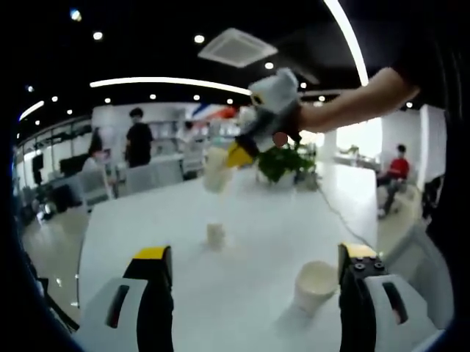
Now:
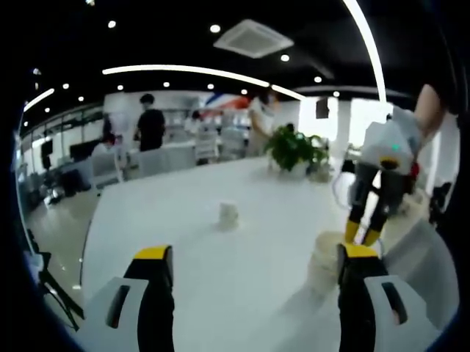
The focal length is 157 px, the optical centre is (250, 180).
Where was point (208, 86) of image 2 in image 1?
[194, 97]
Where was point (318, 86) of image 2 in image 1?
[303, 92]
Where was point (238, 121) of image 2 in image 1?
[224, 131]
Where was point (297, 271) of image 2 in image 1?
[287, 287]
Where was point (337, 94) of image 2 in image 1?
[322, 98]
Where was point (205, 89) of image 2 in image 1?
[191, 100]
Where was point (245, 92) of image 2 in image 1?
[231, 101]
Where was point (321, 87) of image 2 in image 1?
[306, 93]
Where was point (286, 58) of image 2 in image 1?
[270, 66]
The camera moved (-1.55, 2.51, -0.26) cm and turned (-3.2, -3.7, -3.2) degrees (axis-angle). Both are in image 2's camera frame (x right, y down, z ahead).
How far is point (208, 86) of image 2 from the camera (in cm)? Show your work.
Match in image 1: (194, 97)
Lens distortion: too large to triangulate
Estimated depth ≈ 459.7 cm
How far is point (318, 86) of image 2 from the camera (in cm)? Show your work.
Match in image 1: (303, 92)
Lens distortion: too large to triangulate
Estimated depth ≈ 398.2 cm
